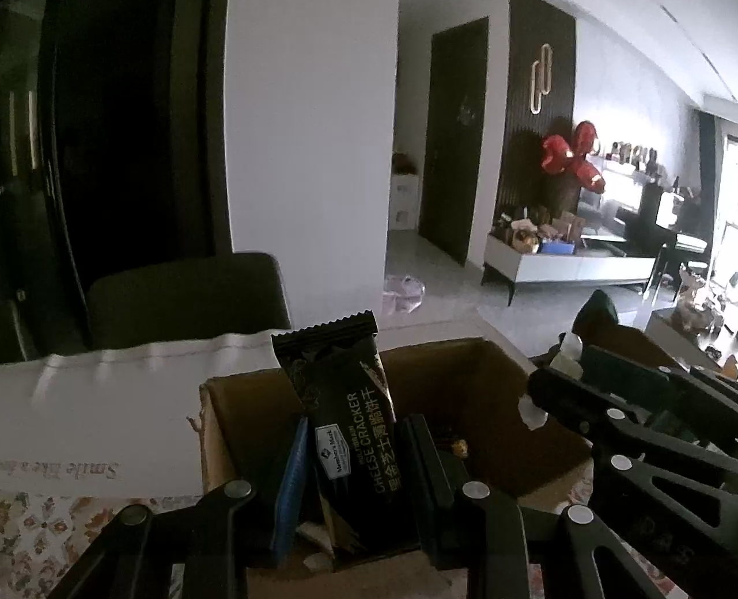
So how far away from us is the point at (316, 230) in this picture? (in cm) 129.2 centimeters.
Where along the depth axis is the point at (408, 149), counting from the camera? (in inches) 137.5 inches.
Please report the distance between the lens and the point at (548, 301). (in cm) 238.6 centimeters.
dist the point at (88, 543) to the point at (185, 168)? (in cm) 125.3 centimeters.
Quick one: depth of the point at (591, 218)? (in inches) 99.0 inches.
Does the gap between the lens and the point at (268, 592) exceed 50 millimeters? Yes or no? Yes.
